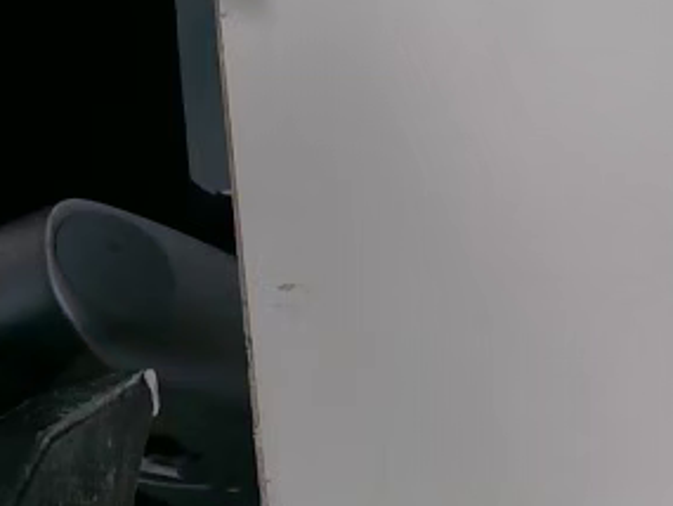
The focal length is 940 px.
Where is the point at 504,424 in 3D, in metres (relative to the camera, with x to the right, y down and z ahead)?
(0.032, 0.033, 0.176)

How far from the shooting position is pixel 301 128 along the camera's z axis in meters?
0.240

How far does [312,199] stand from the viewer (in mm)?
225

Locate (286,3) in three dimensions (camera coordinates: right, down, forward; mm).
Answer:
(-14, -72, 274)

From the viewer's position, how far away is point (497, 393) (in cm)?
18.0

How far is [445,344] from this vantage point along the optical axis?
0.626ft

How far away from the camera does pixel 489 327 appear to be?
0.191 m

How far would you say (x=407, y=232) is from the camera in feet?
0.694

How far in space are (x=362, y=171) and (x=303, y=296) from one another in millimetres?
37

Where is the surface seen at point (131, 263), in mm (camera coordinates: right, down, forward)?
(-91, 5, 420)

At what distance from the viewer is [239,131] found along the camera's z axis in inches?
9.66

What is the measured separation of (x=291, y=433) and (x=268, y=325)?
2.8cm

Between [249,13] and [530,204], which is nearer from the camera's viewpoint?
[530,204]

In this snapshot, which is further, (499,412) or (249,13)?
(249,13)

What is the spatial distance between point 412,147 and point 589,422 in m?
0.085

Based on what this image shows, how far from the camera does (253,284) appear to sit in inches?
8.39

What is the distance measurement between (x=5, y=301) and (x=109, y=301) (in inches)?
1.64

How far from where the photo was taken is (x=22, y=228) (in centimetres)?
41.1

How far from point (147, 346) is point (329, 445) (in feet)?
0.785

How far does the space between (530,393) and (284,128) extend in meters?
0.100
